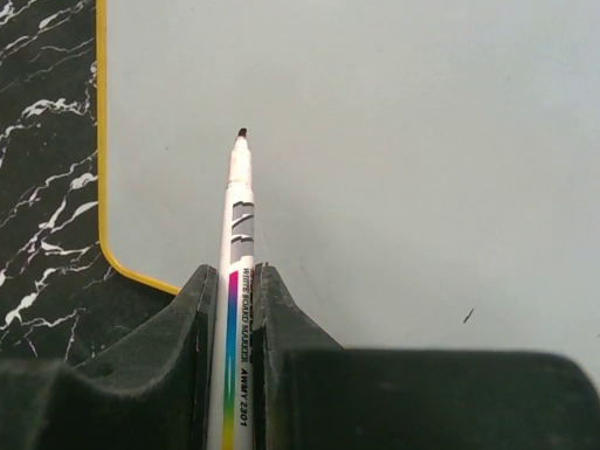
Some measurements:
nearest to cam (the spot at pixel (282, 25)|the spot at pixel (411, 317)): the spot at pixel (282, 25)
nearest to cam (the spot at pixel (159, 59)|the spot at pixel (41, 97)): the spot at pixel (159, 59)
the spot at pixel (200, 69) depth estimate: 10.8 in
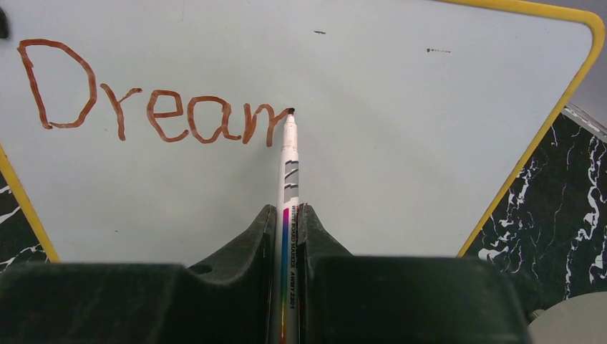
nearest to cam (the spot at pixel (428, 197)|the spot at pixel (432, 137)): the spot at pixel (432, 137)
nearest to cam (the spot at pixel (548, 226)|the spot at pixel (32, 212)): the spot at pixel (32, 212)
the spot at pixel (162, 254) depth estimate: 9.6 in
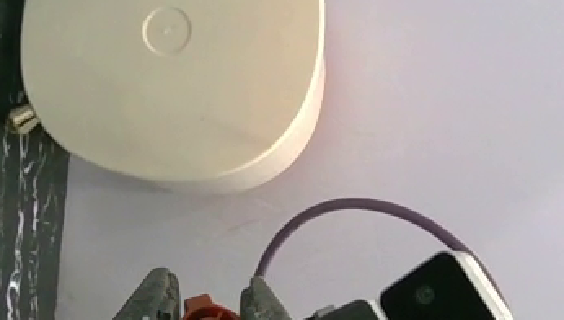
nearest to cam (the spot at pixel (299, 297)|the spot at pixel (411, 304)): the spot at pixel (411, 304)
nearest to cam (the spot at pixel (56, 67)|the spot at pixel (527, 309)): the spot at pixel (56, 67)
the spot at pixel (52, 193) depth estimate: 27.0 in
